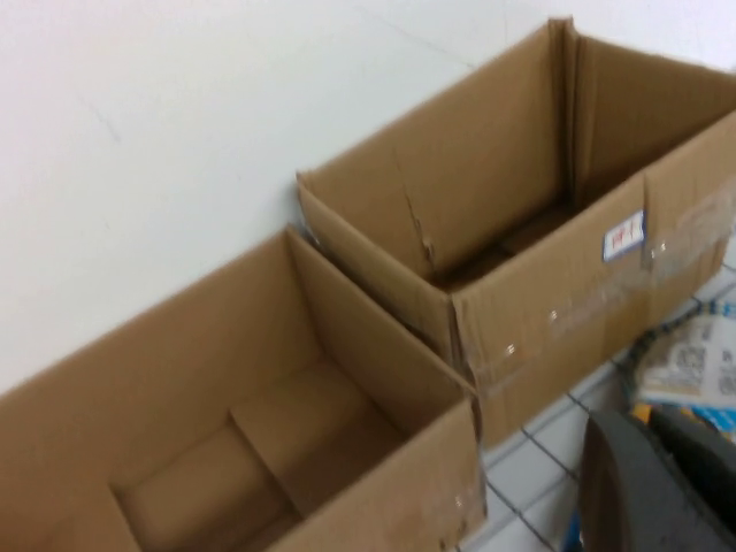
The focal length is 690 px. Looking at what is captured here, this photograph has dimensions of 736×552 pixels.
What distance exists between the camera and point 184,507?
52.0 cm

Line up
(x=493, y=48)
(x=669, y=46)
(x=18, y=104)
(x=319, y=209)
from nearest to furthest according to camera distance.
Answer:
(x=18, y=104) → (x=319, y=209) → (x=493, y=48) → (x=669, y=46)

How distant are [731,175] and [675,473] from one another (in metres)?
0.46

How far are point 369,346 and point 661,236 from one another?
213 millimetres

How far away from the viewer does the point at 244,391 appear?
0.56 metres

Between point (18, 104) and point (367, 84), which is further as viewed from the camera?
point (367, 84)

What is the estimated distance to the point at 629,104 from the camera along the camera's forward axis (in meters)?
0.54

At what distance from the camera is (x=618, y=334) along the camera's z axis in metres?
0.54

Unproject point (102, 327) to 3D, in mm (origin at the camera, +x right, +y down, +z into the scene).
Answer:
(-177, 29, 473)

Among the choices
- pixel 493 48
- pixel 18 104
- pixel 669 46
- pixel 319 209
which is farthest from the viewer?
pixel 669 46

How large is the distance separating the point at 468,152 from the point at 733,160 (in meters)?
0.19

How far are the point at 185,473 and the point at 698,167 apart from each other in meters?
0.43

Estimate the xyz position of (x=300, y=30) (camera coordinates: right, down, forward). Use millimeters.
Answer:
(-40, -164, 449)

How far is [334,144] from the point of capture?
507 mm

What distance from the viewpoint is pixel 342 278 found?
45.6 cm

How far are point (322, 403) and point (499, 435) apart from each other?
144 mm

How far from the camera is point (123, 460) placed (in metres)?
0.52

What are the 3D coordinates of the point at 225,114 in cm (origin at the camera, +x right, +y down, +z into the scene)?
(-8.8, -10.9, 44.6)

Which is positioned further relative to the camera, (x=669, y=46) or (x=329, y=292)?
(x=669, y=46)

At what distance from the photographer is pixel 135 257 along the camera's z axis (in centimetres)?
46.0

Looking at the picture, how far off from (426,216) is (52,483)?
34.7 centimetres

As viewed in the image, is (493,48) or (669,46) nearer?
(493,48)

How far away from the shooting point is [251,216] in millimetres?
497
